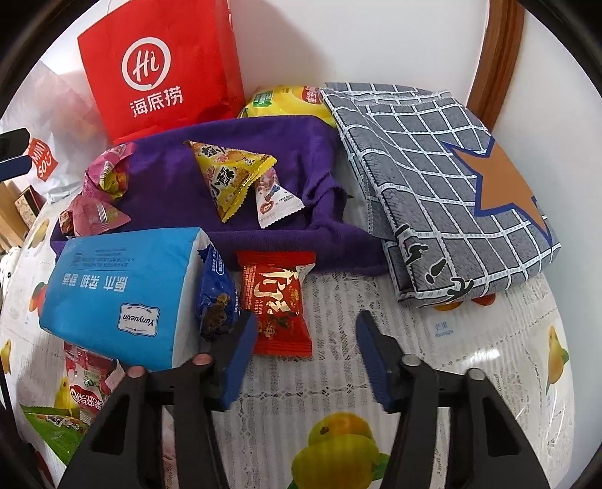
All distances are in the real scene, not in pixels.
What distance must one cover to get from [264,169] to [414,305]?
161mm

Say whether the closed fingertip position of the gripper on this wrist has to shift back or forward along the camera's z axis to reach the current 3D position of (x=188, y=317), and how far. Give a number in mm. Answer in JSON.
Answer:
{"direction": "back", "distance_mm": 25}

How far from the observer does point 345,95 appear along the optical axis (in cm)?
26.7

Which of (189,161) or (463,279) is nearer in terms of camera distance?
(463,279)

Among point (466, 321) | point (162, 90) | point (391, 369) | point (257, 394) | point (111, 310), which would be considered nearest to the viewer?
point (391, 369)

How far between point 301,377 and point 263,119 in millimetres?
293

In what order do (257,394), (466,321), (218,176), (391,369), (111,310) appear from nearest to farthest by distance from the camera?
(391,369), (111,310), (257,394), (466,321), (218,176)

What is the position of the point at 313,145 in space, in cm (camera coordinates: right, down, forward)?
(0.7, -11.6, 22.4)

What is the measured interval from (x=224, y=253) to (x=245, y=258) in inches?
0.61

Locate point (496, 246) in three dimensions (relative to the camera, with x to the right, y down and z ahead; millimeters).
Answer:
(184, -9, 168)

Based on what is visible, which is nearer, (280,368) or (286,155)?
(280,368)

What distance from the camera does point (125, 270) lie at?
0.105 metres

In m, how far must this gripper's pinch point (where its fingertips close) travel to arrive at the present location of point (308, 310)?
0.030

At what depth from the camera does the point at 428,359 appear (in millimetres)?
136

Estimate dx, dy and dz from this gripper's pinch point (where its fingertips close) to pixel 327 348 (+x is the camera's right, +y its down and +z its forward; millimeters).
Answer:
(13, 25, 15)

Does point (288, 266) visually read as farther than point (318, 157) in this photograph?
No

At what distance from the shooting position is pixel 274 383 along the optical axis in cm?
13.1

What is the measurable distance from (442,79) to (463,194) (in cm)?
30.9

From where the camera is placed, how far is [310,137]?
0.783ft

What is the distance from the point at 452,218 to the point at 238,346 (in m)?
0.193

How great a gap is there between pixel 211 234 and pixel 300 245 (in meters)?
0.062

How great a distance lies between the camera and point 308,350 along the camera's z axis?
13.8cm

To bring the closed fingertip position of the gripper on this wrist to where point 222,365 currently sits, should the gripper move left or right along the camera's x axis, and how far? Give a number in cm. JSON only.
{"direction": "left", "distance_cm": 3.0}

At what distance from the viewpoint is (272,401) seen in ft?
0.407

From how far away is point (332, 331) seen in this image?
15.0 centimetres

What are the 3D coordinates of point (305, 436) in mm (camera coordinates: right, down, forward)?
(0, 111, 111)

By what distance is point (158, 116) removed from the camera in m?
0.242
